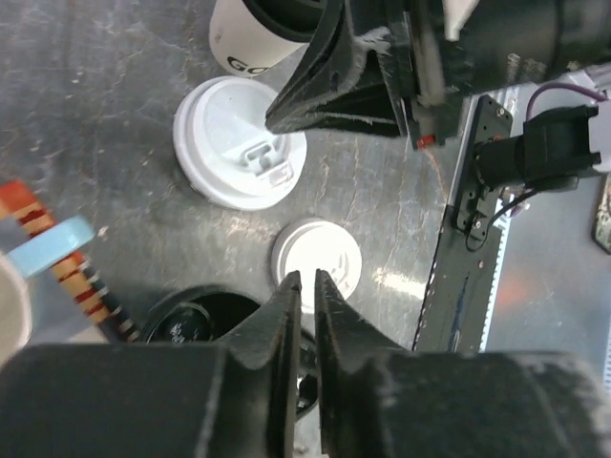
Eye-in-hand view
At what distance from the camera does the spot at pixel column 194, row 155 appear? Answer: approx. 0.223 metres
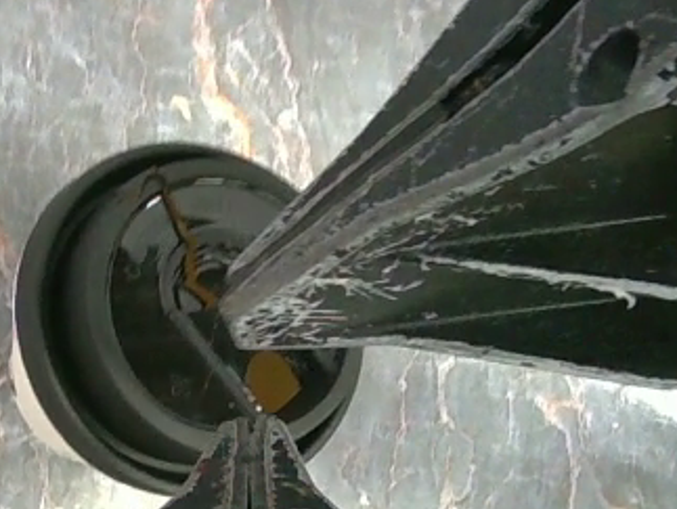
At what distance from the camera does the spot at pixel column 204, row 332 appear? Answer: approx. 0.181 metres
